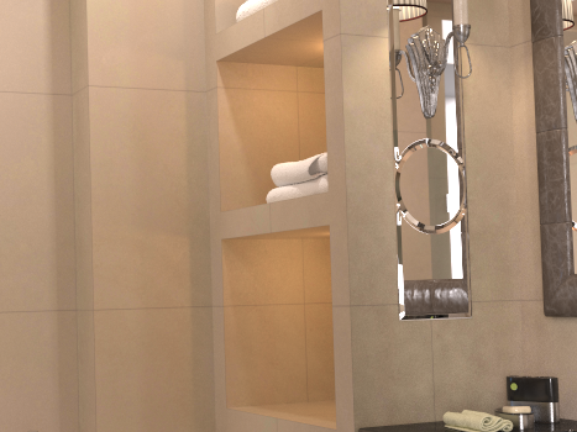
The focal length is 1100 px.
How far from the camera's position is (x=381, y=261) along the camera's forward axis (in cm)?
262

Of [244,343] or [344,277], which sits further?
[244,343]

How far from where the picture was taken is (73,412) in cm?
315

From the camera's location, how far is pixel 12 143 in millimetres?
3127

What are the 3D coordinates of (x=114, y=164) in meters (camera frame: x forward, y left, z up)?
(3.11, 0.50, 0.15)

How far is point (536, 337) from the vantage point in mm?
2755

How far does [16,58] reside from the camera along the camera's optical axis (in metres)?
3.15

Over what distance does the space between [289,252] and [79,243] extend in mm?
624

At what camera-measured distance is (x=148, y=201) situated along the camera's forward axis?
316 cm

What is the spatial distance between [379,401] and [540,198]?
62cm

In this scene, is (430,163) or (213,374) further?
(213,374)

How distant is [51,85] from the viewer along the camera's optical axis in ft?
10.5

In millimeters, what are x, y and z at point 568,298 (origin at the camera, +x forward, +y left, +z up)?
(2604, -643, -190)

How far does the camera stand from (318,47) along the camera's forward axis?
310cm

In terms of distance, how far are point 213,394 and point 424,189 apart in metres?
0.96

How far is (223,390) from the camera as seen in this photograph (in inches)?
125

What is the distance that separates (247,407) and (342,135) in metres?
0.95

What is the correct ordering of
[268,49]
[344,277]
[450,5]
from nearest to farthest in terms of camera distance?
[344,277] → [450,5] → [268,49]

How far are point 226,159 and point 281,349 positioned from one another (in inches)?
23.0

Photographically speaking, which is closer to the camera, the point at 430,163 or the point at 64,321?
the point at 430,163

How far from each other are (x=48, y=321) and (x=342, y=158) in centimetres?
108

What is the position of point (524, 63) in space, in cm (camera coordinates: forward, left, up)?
(280, -58, 38)

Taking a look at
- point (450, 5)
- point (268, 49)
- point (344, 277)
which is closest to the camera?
point (344, 277)
